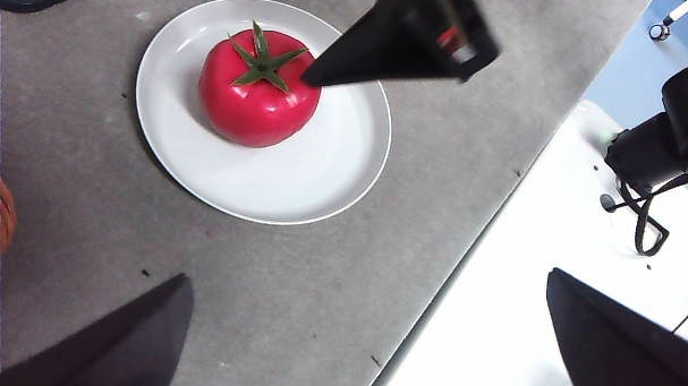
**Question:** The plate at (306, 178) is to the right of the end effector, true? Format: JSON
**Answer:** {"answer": false}

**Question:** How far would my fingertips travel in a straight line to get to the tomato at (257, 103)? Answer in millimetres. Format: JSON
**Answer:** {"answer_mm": 231}

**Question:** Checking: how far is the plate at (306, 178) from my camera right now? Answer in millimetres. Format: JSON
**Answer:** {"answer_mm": 381}

